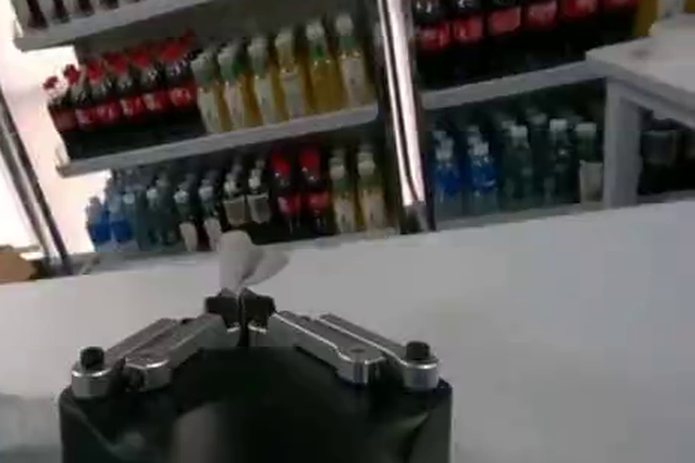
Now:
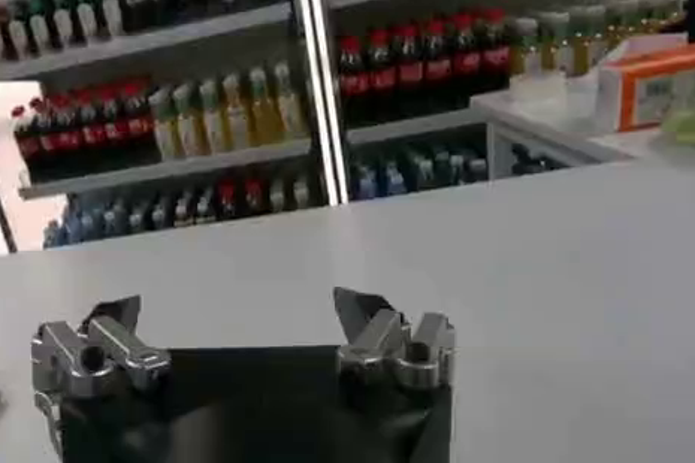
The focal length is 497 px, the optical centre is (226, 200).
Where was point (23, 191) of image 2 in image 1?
[61, 169]
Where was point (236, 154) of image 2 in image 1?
[291, 124]
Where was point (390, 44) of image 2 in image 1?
out of view
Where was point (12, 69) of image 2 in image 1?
[42, 36]
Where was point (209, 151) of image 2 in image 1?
[261, 122]
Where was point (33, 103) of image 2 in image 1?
[67, 73]
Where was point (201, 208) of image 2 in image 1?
[252, 184]
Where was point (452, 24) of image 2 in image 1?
out of view
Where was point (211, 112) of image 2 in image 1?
[261, 77]
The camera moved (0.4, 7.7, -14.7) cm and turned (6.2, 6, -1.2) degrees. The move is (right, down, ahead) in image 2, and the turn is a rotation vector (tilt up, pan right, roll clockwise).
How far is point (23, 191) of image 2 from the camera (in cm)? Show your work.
Match in image 1: (61, 169)
Lens distortion: small
Corrected for the turn = (61, 169) rotated by (-6.2, -6, 1.2) degrees = (1, 219)
Parallax in y = 219 - 191 = 28 px
Pixels from centre = 219 - 200 = 19 px
Depth = (focal length * move down - pixels from centre * move ahead) / parallax = (497 * 7.7 - 19 * (-14.7)) / 28 = (3826.9 - (-279.3)) / 28 = 4106.2 / 28 = 146.7 cm
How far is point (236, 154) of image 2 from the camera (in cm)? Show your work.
Match in image 1: (291, 124)
Lens distortion: small
Corrected for the turn = (291, 124) rotated by (-6.2, -6, 1.2) degrees = (239, 180)
Parallax in y = 180 - 154 = 26 px
Pixels from centre = 180 - 200 = -20 px
Depth = (focal length * move down - pixels from centre * move ahead) / parallax = (497 * 7.7 - (-20) * (-14.7)) / 26 = (3826.9 - 294) / 26 = 3532.9 / 26 = 135.9 cm
